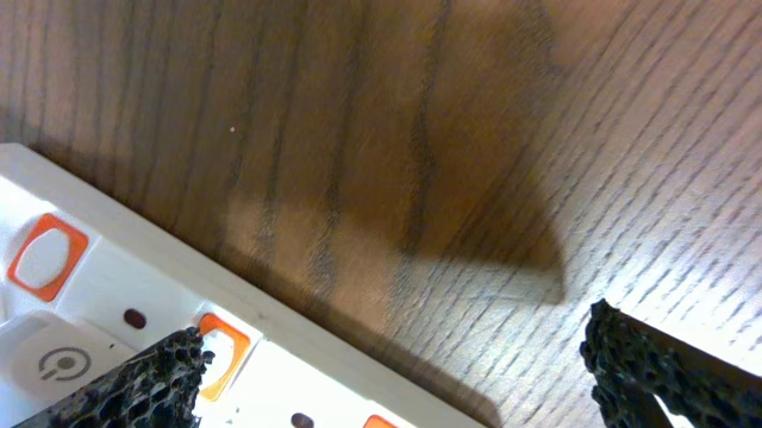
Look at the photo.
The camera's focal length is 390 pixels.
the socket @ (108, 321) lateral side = Left.
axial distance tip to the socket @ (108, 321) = 1.1cm.
